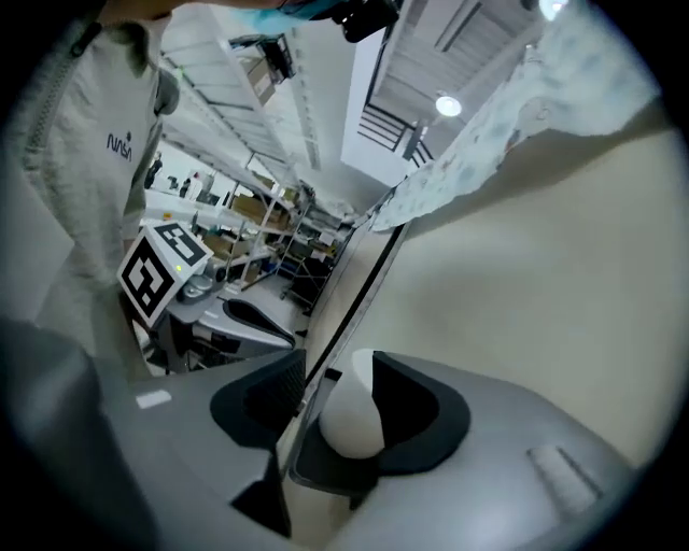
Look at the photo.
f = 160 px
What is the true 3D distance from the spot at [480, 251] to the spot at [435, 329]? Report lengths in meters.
Around 0.125 metres.
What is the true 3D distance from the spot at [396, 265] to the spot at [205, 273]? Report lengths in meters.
Around 0.585 metres.
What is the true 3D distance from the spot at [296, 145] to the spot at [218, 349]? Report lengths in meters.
Around 3.446 metres.
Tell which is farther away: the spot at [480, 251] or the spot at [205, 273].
My answer is the spot at [480, 251].
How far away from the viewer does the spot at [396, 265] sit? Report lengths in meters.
Roughly 0.609 metres from the viewpoint.
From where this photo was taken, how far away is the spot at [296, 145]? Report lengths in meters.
Roughly 2.484 metres from the viewpoint.
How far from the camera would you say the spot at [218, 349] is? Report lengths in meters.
Depth: 0.126 metres.
